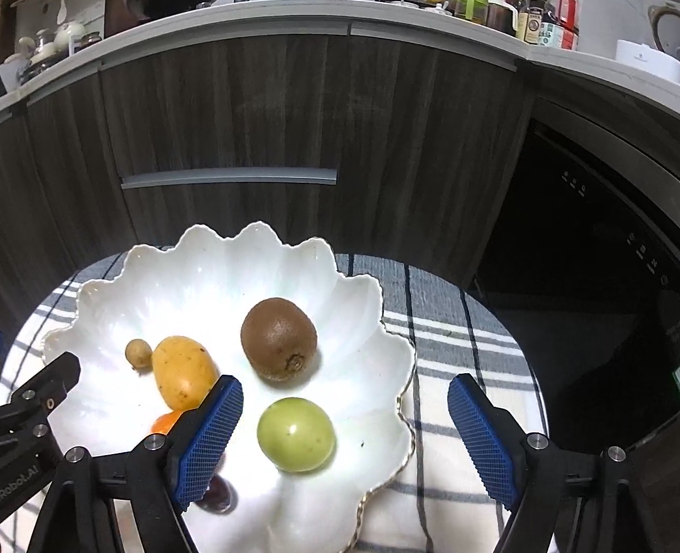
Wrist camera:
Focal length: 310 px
Okay, the surface at (369, 415) versus the white scalloped ceramic dish located at (289, 269): which one's closer to the camera?
the surface at (369, 415)

From where this photo was taken, how far away is the surface at (443, 304)? Write numbers in words.
three hundred seventeen millimetres

If you measured straight from the surface at (443, 304) to the white scalloped ceramic dish located at (289, 269) with a ruler, what would you get? Write numbers in words.
one hundred sixty-five millimetres

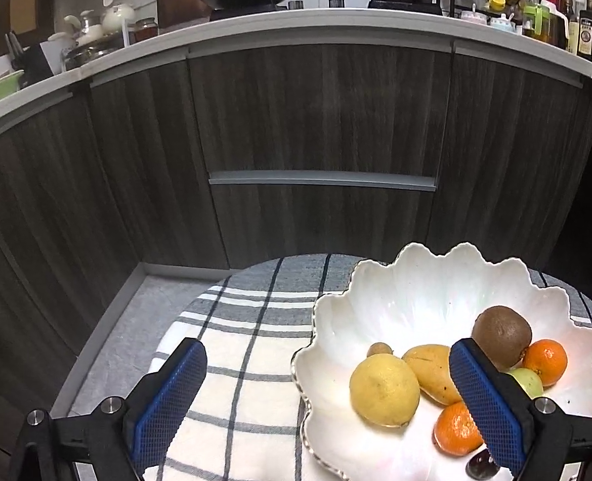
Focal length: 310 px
Okay, the kiwi located at (502, 335) versus the surface at (170, 384): which one's closer to the camera?
the surface at (170, 384)

From where this photo was taken, how far away is the surface at (451, 85)? Write numbers in words.
five hundred fifty-eight millimetres

If you measured straight from the dark cherry-like fruit located at (480, 464) to the kiwi located at (502, 335) with a ruler, what would you get? Write numbers in words.
one hundred twenty-one millimetres

